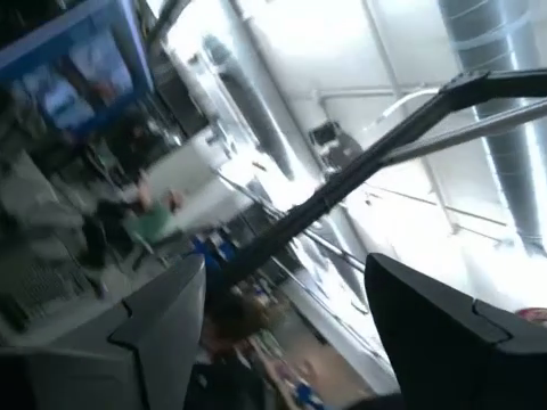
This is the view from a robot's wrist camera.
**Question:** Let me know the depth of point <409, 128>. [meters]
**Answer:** About 0.67 m

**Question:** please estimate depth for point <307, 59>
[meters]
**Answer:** About 3.82 m

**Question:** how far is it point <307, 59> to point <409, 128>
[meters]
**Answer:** About 3.43 m

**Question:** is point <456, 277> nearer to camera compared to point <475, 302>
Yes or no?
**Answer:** No

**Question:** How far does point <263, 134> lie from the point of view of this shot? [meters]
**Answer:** About 4.96 m

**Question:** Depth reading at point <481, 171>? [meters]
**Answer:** About 2.83 m

